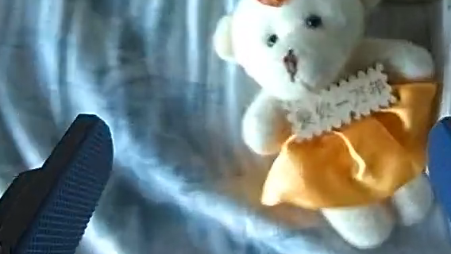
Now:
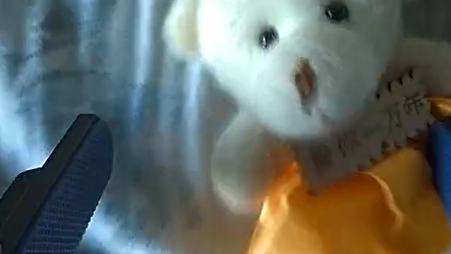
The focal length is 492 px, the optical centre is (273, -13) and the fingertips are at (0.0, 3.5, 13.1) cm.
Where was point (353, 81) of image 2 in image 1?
[323, 63]
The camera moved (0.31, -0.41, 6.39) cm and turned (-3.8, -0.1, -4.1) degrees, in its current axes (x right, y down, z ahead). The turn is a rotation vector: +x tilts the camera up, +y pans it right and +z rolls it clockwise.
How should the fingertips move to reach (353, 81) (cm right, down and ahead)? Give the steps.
Same point in image 1: (323, 63)
Lens distortion: small
With the camera's turn undone = (323, 63) rotated by (3.8, 0.1, 4.1) degrees = (319, 33)
Disparity in y = 33 - 81 = -48 px
Pixels from centre = 33 - (-13) = 46 px
Depth = (focal length · move down - pixels from centre · move ahead) / disparity = (492 · (-0.41) - 46 · 6.39) / (-48) = (-201.72 - 293.94) / (-48) = -495.66 / (-48) = 10.3 cm
Right of the camera = (x - centre x) · depth / focal length = (353 - 273) · 10.3 / 492 = 1.7 cm
Down from the camera = (y - centre y) · depth / focal length = (81 - (-13)) · 10.3 / 492 = 2.0 cm
From the fingertips = (right, down, depth) - fingertips = (1.7, 2.0, 10.3) - (0.0, 3.5, 13.1) = (1.7, -1.5, -2.8) cm
Between the fingers? no
